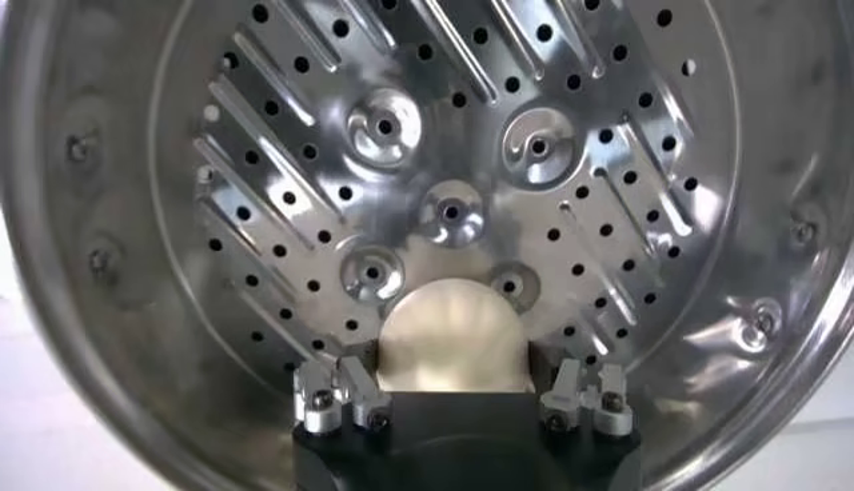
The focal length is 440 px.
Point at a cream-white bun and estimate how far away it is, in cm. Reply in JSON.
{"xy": [451, 340], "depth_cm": 22.7}
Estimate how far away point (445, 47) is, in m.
0.189
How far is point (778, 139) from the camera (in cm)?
18.2
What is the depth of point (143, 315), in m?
0.191
